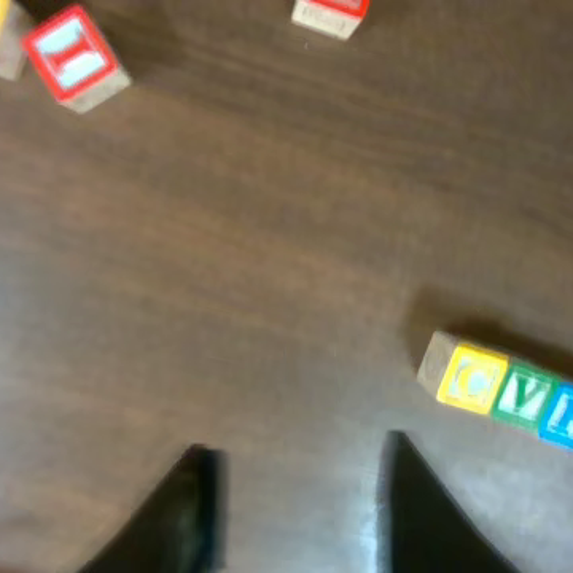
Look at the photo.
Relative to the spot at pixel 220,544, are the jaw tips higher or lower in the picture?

higher

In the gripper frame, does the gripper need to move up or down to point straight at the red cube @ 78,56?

up

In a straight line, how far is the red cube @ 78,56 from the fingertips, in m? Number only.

0.198

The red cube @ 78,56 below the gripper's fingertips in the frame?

no

